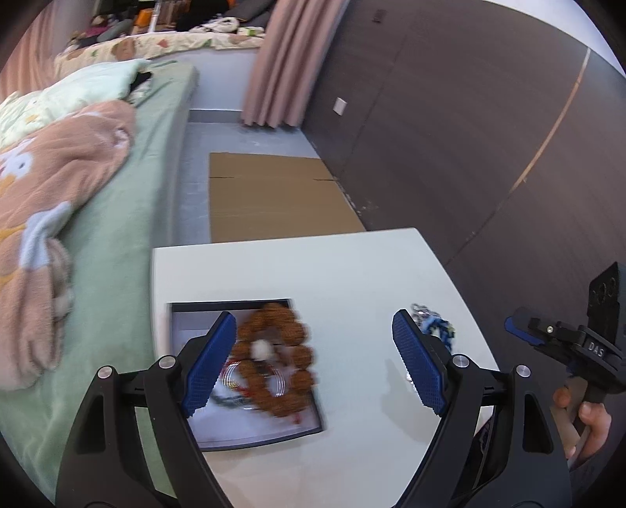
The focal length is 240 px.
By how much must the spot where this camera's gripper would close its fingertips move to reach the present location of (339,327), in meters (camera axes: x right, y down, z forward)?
(0.031, 0.054, 0.139)

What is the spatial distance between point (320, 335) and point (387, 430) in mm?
137

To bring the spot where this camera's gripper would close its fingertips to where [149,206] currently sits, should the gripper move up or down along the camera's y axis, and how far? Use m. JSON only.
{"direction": "up", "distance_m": 0.104}

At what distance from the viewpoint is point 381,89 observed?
35.92 inches

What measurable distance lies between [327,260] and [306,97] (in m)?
1.527

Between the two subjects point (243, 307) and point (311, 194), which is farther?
point (311, 194)

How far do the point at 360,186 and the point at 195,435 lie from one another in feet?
3.809

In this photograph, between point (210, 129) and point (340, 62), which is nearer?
point (340, 62)

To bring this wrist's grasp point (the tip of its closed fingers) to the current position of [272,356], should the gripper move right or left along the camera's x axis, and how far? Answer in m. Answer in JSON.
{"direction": "left", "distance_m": 0.035}

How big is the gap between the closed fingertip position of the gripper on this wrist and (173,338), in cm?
11.8

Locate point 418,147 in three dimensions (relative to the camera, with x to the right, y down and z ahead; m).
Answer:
(0.405, -0.401, 0.807)

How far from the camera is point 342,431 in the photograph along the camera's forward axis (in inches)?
7.47

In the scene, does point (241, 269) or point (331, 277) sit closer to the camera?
point (241, 269)

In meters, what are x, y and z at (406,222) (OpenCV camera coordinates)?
(0.371, -0.113, 0.907)

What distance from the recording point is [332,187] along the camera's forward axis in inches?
50.88

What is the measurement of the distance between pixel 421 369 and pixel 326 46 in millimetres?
1753

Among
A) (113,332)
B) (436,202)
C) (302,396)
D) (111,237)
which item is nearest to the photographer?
(302,396)

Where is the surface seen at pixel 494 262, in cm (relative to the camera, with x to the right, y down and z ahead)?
(55.2, 3.7, 58.4)

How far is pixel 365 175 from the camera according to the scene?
43.41 inches

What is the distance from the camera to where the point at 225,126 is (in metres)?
1.422

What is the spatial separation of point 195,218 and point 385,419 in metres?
0.916

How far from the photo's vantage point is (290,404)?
0.148 metres

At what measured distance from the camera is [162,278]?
0.231 metres

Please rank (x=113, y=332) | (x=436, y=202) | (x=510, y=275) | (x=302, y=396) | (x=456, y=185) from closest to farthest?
(x=302, y=396), (x=113, y=332), (x=510, y=275), (x=456, y=185), (x=436, y=202)

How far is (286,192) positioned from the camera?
1.144 m

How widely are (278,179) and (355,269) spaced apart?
0.974 meters

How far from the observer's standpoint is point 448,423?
45 mm
